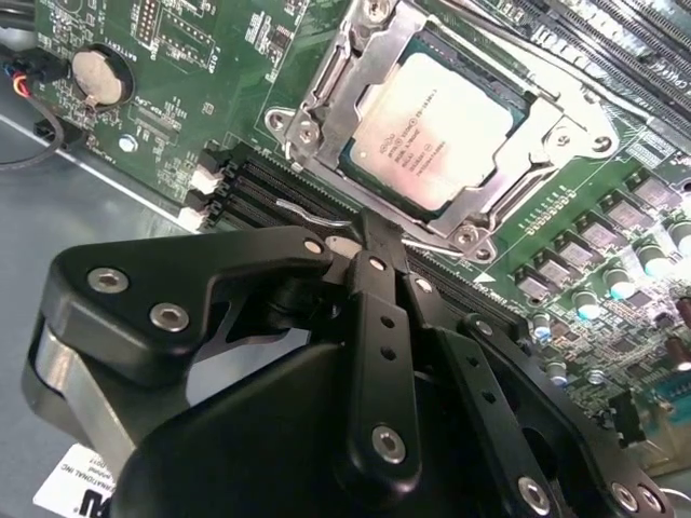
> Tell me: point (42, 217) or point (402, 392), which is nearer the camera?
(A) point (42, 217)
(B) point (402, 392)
B
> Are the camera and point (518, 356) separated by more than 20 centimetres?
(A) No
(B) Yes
A
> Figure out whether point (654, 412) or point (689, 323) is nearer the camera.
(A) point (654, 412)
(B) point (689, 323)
B
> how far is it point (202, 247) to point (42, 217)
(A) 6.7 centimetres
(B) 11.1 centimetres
B
